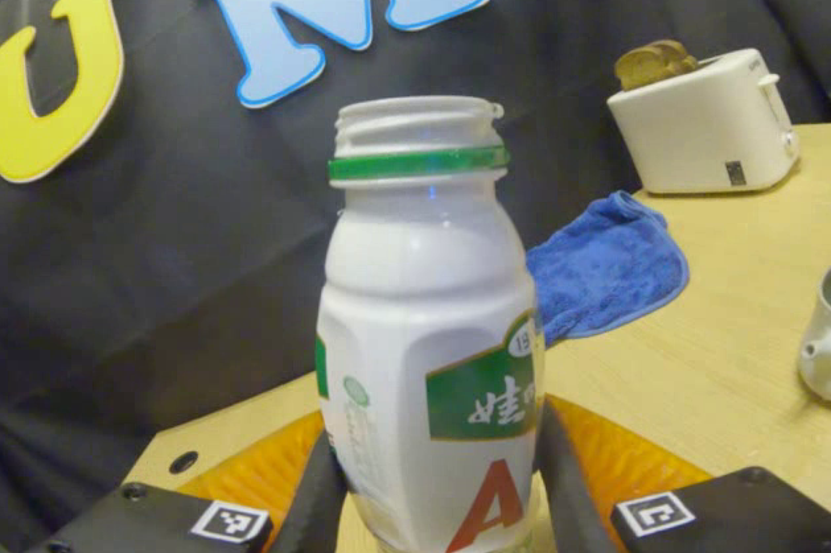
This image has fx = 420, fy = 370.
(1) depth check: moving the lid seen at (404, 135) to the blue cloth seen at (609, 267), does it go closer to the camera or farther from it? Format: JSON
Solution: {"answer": "farther"}
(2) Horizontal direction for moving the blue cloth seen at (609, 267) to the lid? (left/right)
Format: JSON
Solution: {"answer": "left"}
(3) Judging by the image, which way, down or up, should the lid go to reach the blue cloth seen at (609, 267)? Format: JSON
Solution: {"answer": "down"}
